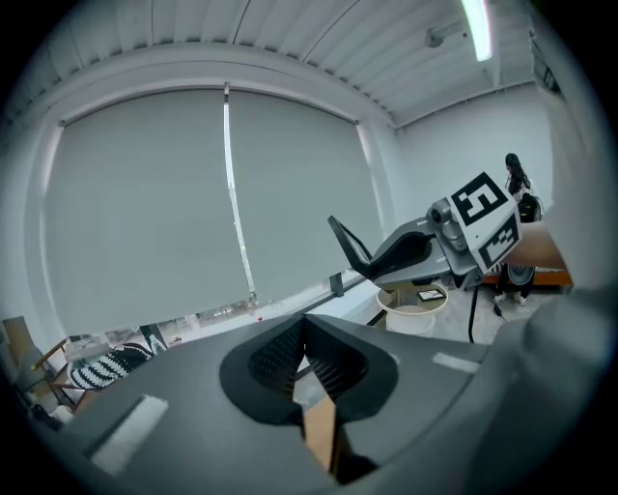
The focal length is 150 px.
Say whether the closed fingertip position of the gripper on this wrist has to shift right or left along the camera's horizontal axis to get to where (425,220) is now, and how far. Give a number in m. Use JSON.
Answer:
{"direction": "right", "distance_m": 0.164}

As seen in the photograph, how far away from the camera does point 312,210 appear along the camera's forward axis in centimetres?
128.6

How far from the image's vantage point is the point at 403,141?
6.929 ft

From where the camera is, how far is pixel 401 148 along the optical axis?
84.61 inches

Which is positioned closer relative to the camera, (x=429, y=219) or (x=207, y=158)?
(x=429, y=219)

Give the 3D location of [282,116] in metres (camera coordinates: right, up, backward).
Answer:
(-0.260, 1.273, -1.134)

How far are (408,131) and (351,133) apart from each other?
141.1 centimetres

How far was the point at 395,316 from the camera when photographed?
1124 millimetres

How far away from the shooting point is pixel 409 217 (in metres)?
2.04

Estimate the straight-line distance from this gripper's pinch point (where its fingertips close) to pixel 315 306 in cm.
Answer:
137.4

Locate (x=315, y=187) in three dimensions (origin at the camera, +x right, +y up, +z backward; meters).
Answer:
(0.059, 0.559, -1.312)

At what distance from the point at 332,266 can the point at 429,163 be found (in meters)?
2.50

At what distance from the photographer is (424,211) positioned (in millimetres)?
2164

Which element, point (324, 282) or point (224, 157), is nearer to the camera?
point (224, 157)

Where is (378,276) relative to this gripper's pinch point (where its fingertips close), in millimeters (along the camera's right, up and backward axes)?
(91, 11, -86)

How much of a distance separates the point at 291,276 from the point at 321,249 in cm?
37.4

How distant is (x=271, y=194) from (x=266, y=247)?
0.41 m

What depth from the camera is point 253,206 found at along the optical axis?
1.01m

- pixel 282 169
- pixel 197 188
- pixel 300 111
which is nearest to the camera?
pixel 197 188

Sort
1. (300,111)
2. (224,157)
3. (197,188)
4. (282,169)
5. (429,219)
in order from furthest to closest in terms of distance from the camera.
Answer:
(300,111) → (282,169) → (224,157) → (197,188) → (429,219)

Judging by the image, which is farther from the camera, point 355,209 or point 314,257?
point 355,209

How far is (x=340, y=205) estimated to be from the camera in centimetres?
147.7

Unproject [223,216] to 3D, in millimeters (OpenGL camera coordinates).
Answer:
(-584, 207, -902)

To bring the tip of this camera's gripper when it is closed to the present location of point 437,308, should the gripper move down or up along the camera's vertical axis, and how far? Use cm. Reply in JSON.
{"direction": "down", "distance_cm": 44.8}

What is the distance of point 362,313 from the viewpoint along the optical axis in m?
1.33

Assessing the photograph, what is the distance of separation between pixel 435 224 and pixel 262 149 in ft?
4.25

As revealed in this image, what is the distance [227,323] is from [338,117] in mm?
2659
